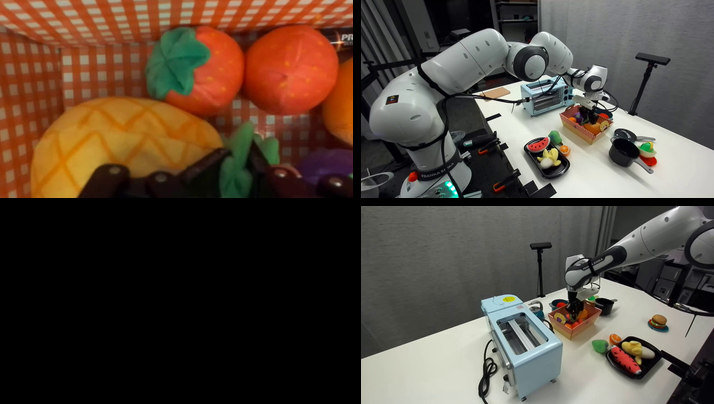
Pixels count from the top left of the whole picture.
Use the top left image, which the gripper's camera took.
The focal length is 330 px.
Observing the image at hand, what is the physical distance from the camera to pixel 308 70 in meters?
0.177

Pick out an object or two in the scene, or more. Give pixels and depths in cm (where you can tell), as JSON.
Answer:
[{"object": "pineapple plush toy", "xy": [121, 138], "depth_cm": 14.0}, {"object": "purple plush", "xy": [352, 170]}]

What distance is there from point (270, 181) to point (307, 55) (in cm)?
8.5

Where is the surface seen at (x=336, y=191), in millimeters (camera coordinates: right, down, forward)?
(55, 32, 114)

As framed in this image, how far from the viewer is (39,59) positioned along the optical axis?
0.652 feet

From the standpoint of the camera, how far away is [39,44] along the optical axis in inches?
7.83

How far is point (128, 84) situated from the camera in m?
0.219

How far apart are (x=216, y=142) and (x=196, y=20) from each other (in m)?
0.066

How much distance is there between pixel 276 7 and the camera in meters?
0.171

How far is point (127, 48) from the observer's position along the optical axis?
21.7 centimetres

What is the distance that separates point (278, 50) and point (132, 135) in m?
0.094

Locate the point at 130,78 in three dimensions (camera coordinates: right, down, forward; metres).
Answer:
(-0.030, -0.013, 0.218)

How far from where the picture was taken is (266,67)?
0.182m

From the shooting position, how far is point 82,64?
0.718 feet

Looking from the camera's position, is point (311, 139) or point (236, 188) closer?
point (236, 188)

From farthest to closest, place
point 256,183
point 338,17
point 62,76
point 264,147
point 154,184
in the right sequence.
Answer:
point 62,76
point 338,17
point 264,147
point 256,183
point 154,184

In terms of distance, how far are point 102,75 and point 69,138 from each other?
8.4cm

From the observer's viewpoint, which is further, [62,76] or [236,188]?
[62,76]
